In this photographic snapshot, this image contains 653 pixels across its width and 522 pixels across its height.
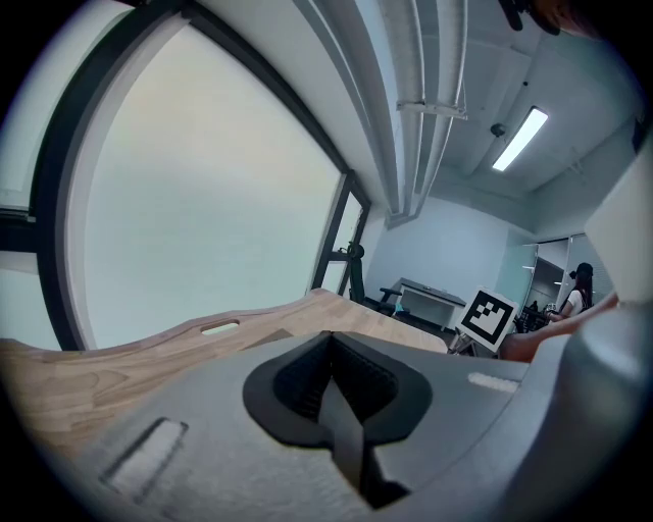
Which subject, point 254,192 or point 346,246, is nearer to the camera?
point 254,192

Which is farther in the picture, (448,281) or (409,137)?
(448,281)

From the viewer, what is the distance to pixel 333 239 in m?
1.528

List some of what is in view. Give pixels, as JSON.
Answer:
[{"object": "window", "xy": [205, 204]}]

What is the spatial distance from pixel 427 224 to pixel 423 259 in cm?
70.0

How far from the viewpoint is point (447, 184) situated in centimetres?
252.3

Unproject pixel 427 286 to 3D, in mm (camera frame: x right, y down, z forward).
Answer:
(1871, 538, 2599)

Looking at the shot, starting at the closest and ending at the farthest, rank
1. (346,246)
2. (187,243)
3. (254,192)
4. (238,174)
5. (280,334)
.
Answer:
(280,334) < (187,243) < (238,174) < (254,192) < (346,246)

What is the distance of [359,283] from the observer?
1.477 m

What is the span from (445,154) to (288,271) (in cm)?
341.5

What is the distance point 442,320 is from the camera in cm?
251.2

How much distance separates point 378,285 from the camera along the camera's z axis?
313.5 centimetres

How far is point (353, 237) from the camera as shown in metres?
2.231

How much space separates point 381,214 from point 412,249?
120.6 cm

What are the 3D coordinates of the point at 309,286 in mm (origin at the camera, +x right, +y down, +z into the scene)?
(-188, 296, 1579)

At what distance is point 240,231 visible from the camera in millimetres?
747

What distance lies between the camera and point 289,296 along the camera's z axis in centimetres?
133.9

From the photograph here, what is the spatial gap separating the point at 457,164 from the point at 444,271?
7.113ft
